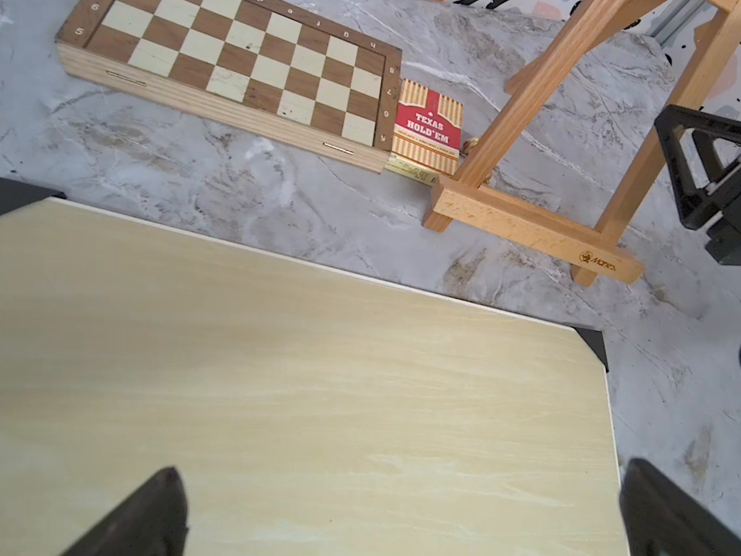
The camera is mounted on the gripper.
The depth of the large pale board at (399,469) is 28 cm.
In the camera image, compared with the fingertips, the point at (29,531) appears lower.
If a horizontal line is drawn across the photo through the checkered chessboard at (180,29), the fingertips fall below it.
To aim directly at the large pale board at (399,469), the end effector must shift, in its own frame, down.
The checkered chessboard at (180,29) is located 35 cm from the end effector's fingertips.
